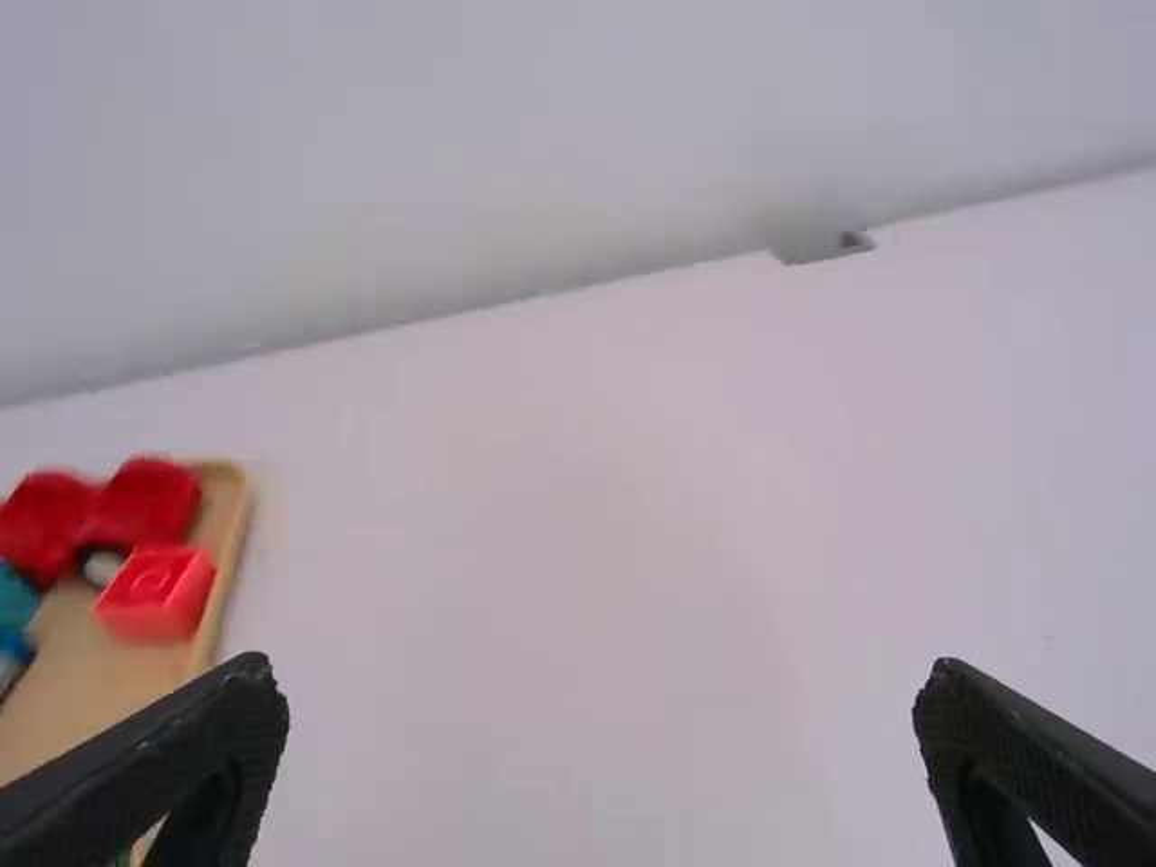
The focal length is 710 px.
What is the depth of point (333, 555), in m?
0.31
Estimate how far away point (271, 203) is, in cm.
43.3
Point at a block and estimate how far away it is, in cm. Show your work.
Location: (154, 600)
Endpoints: (134, 640), (180, 546)
Apparent size = √((180 − 134)² + (640 − 546)²) = 105 px
True size ≈ 3.9 cm
Depth = focal length × true size ÷ apparent size = 710 × 3.9 ÷ 105 = 26.4 cm
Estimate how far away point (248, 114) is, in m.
0.40
